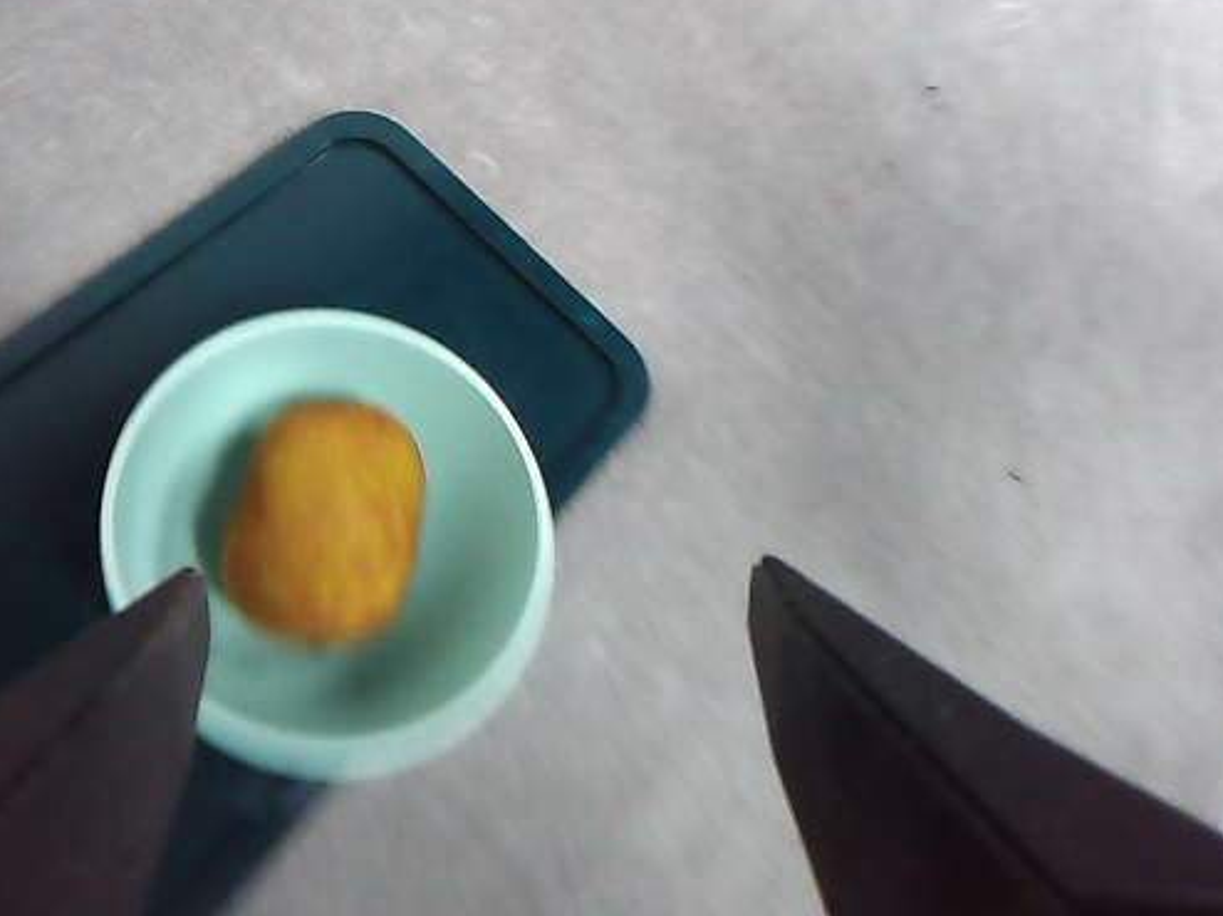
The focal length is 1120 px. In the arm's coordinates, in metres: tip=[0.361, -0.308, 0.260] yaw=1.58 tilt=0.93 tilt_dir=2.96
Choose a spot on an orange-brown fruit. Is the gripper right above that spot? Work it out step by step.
Orange-brown fruit: at (320, 518)
Where the gripper would land: (282, 854)
Error right in the picture ≈ -0.002 m
Error up in the picture ≈ 0.077 m
Picture right, in the arm's axes = (cos(yaw), sin(yaw)) = (cos(1.58), sin(1.58)) = (-0.009, 1.000)
Picture up, in the arm's axes = (-sin(yaw), cos(yaw)) = (-1.000, -0.009)
Move = error right × picture right + error up × picture up = -0.002 × (-0.009, 1.000) + 0.077 × (-1.000, -0.009) = (-0.077, -0.003) m
New position = tip + move = (0.361, -0.308) + (-0.077, -0.003) = (0.284, -0.311) m
Distance to move = √((-0.077)² + (-0.003)²) = 0.077 m
Lined up (within 0.02 m)? 0.077 ≥ 0.02, so no
